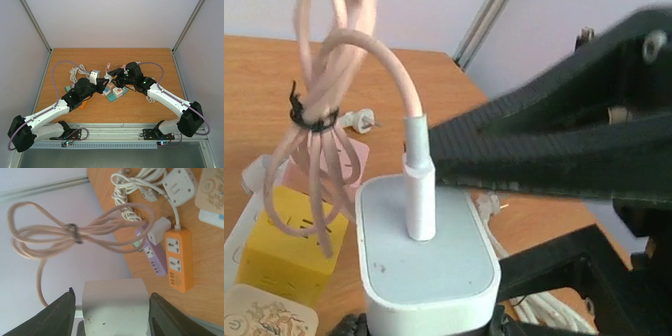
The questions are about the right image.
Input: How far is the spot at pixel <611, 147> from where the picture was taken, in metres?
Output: Seen from the camera, the spot at pixel <611, 147> lies at a depth of 0.080 m.
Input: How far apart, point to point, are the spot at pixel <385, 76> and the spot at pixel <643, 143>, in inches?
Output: The segment joining the spot at pixel <385, 76> and the spot at pixel <643, 143> has a length of 24.4 in.
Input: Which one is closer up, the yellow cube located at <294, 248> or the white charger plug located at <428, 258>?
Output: Of the yellow cube located at <294, 248> and the white charger plug located at <428, 258>, the camera is closer to the white charger plug.
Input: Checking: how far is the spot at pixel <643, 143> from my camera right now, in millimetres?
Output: The depth of the spot at pixel <643, 143> is 78 mm.
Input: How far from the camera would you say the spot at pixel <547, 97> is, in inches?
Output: From the viewpoint of this photo, the spot at pixel <547, 97> is 4.2 in away.
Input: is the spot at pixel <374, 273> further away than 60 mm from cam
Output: yes
